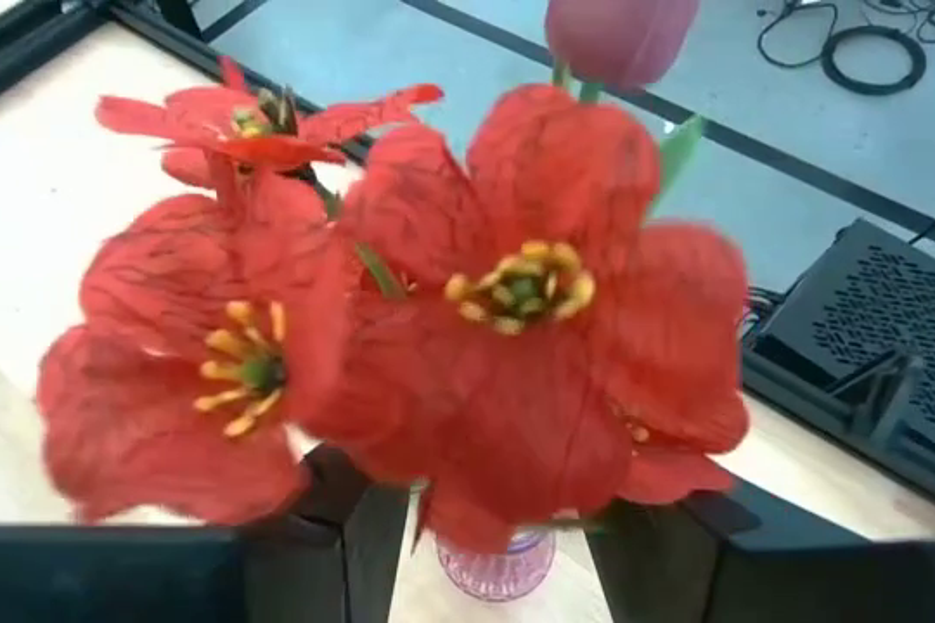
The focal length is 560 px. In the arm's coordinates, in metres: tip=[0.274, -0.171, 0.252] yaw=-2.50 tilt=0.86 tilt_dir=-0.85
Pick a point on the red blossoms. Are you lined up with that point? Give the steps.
Red blossoms: at (456, 329)
Going straight down, the gripper lands at: (494, 410)
Error right in the picture: about -0.005 m
Error up in the picture: about -0.005 m (as if seen from straight overhead; perspective puts the point's pixel above the landing spot)
Picture right, in the arm's axes = (cos(yaw), sin(yaw)) = (cos(-2.50), sin(-2.50)) = (-0.801, -0.598)
Picture up, in the arm's axes = (-sin(yaw), cos(yaw)) = (0.598, -0.801)
Move = error right * picture right + error up * picture up = -0.005 * (-0.801, -0.598) + (-0.005) * (0.598, -0.801) = (0.001, 0.007) m
New position = tip + move = (0.274, -0.171) + (0.001, 0.007) = (0.275, -0.164) m
Distance to move = sqrt(0.001^2 + 0.007^2) = 0.007 m
Lined up (within 0.02 m)? 0.007 < 0.02, so yes
